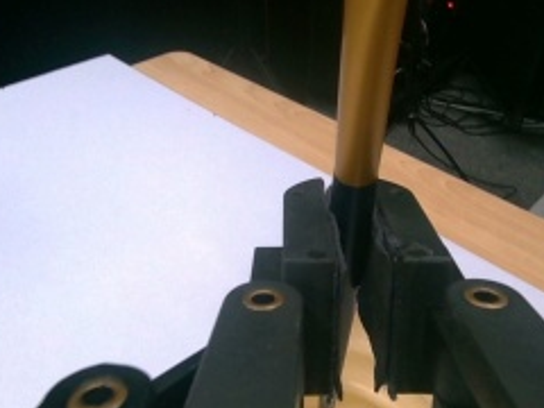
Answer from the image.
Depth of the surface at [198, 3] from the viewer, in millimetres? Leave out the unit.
1350
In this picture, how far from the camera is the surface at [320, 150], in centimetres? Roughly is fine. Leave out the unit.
47
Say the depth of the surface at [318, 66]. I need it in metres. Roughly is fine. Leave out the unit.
1.54
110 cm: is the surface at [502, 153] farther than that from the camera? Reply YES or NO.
YES
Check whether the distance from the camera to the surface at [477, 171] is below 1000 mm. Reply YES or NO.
NO
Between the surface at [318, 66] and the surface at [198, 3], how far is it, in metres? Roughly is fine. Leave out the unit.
0.42
